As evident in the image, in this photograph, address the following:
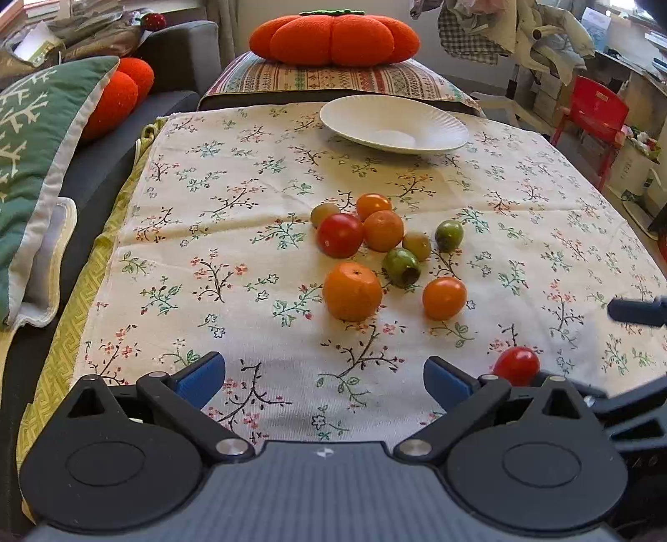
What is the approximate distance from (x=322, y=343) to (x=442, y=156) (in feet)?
1.12

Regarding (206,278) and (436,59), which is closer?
(206,278)

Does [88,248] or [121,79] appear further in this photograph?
[121,79]

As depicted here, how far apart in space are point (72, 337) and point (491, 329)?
359mm

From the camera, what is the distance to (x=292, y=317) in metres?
0.23

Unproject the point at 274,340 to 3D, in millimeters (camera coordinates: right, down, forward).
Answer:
(-35, 39, 216)

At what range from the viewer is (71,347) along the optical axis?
0.655ft

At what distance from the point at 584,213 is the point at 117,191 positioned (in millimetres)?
685

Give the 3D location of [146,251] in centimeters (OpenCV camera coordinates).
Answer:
(-17.6, -3.3, 27.0)

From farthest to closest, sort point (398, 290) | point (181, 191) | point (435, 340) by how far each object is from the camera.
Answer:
1. point (181, 191)
2. point (398, 290)
3. point (435, 340)

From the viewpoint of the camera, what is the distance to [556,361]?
198 mm

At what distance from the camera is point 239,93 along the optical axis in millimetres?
466

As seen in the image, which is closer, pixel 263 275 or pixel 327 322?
pixel 327 322

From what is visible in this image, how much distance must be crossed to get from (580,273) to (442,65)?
210.7cm

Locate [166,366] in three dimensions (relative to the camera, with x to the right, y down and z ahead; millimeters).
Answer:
(-114, 59, 198)

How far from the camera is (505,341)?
0.706 ft

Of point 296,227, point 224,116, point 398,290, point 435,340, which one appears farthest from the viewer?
point 224,116

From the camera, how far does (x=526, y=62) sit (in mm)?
862

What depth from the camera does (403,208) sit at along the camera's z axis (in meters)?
0.32

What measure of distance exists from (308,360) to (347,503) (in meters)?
0.17

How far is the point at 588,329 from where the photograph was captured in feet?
0.70

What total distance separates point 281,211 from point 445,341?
197 millimetres

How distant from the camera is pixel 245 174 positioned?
0.35 meters
